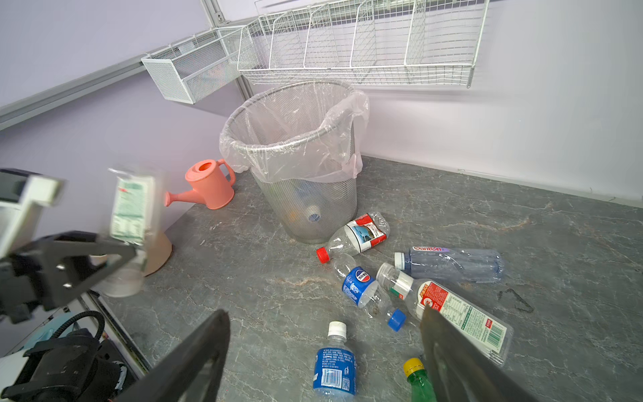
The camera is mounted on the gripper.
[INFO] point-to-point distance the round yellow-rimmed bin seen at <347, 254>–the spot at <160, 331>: not in the image
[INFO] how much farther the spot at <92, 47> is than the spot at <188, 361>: 0.46 m
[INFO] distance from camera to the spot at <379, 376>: 0.36 m
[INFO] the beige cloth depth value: not found
